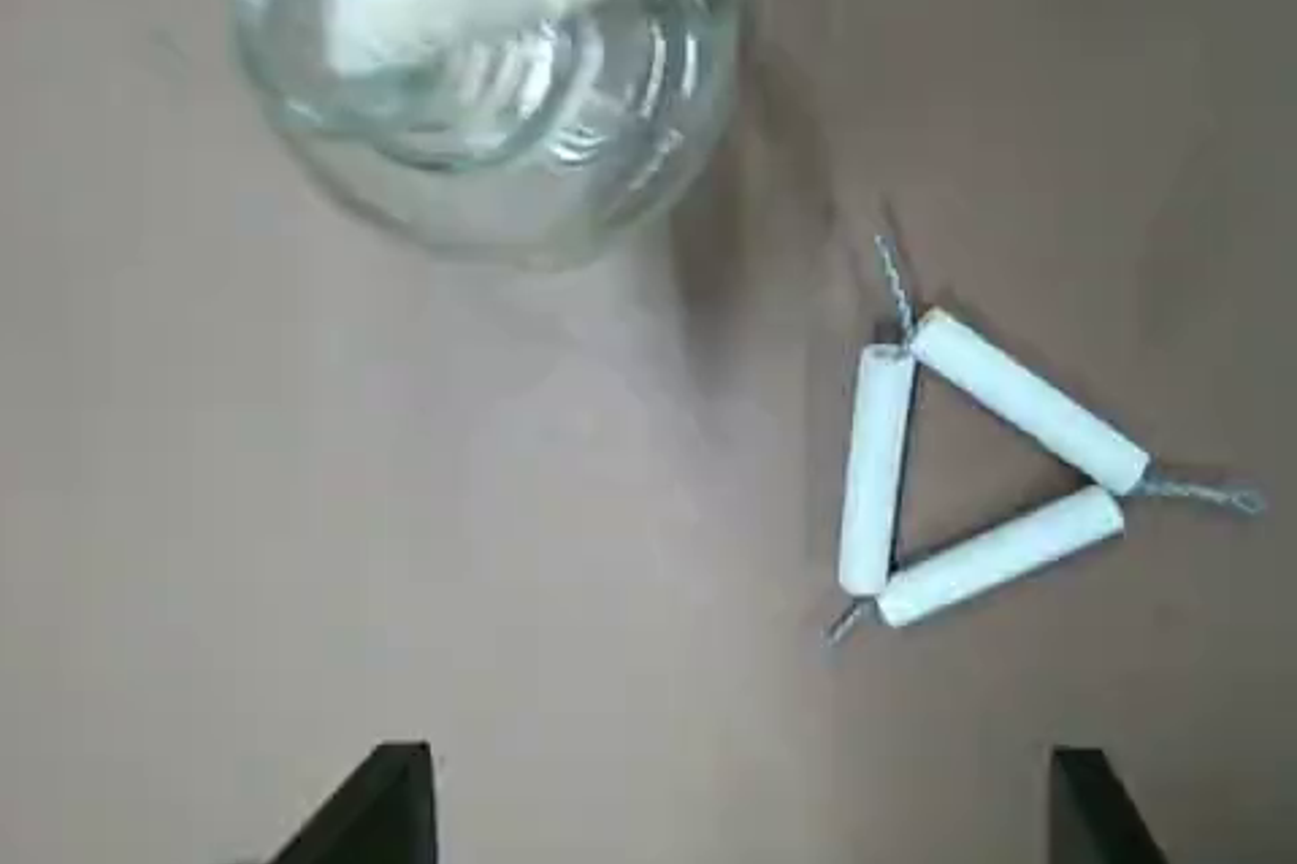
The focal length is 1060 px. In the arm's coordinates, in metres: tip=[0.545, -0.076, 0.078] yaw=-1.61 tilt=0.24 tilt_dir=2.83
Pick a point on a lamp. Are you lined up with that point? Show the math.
Lamp: at (488, 31)
Spot straight below the gripper: (796, 519)
Gap right in the picture ≈ -0.027 m
Gap up in the picture ≈ 0.102 m
Picture right, in the arm's axes = (cos(yaw), sin(yaw)) = (cos(-1.61), sin(-1.61)) = (-0.039, -0.999)
Picture up, in the arm's axes = (-sin(yaw), cos(yaw)) = (0.999, -0.039)
Move = gap right * picture right + gap up * picture up = -0.027 * (-0.039, -0.999) + 0.102 * (0.999, -0.039) = (0.103, 0.023) m
New position = tip + move = (0.545, -0.076) + (0.103, 0.023) = (0.648, -0.053) m
Length of the move = sqrt(0.103^2 + 0.023^2) = 0.106 m
Lined up (within 0.02 m)? 0.106 >= 0.02, so no
